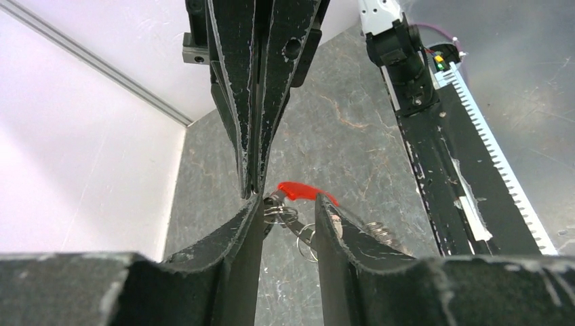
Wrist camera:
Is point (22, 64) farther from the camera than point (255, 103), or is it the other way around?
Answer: point (22, 64)
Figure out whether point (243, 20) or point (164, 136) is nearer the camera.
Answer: point (243, 20)
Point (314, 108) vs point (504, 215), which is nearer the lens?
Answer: point (504, 215)
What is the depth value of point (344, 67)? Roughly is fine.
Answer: roughly 73 cm
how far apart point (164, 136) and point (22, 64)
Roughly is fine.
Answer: roughly 40 cm
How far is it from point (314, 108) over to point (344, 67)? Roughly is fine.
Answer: roughly 13 cm
